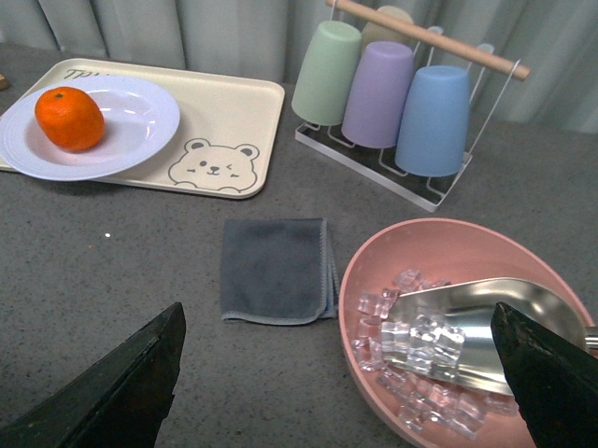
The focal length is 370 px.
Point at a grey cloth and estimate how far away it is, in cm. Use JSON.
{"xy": [278, 280], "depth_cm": 39.0}
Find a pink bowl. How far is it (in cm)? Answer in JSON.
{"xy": [458, 251], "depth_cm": 35.7}
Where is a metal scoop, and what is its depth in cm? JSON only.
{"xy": [465, 303], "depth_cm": 31.9}
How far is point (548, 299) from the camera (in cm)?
29.0
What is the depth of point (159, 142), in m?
0.495
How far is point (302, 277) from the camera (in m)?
0.394
